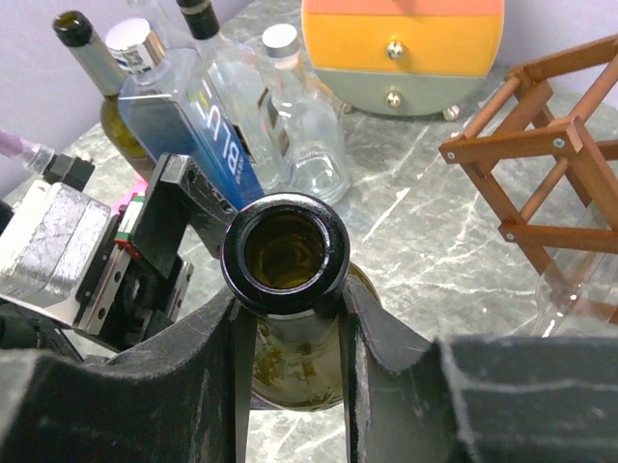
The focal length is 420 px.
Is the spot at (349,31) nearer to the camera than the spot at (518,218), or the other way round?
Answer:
the spot at (518,218)
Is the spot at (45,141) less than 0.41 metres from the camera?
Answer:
no
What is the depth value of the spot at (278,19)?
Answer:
0.780 metres
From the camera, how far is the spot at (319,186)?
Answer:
0.565 metres
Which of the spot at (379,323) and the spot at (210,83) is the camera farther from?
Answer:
the spot at (210,83)
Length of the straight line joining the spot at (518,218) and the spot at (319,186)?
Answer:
0.255 metres
